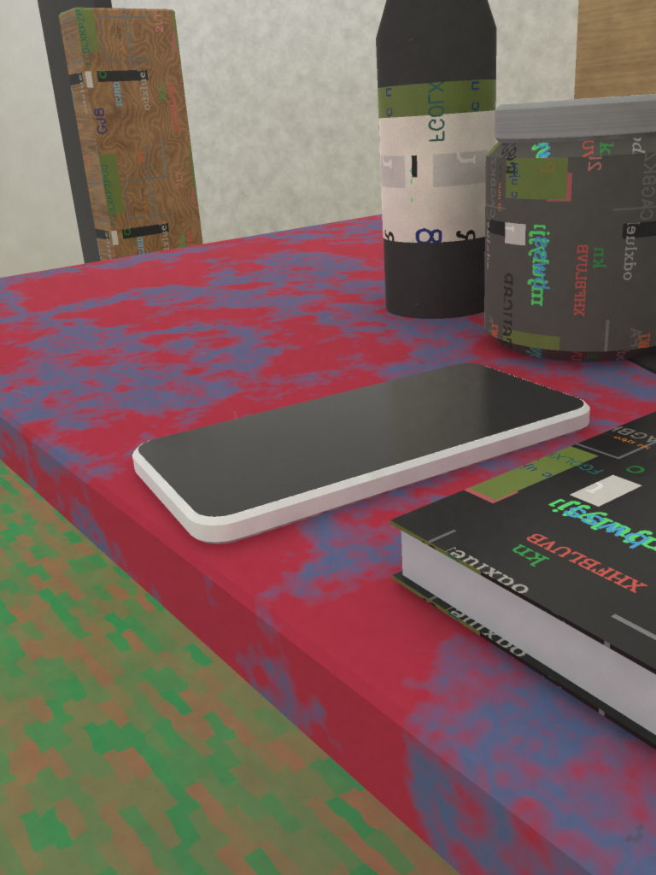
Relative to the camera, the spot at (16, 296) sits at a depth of 561mm.
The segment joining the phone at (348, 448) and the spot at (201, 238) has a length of 1544mm.
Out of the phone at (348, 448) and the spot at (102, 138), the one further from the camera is the spot at (102, 138).
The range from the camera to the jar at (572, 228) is 310mm.
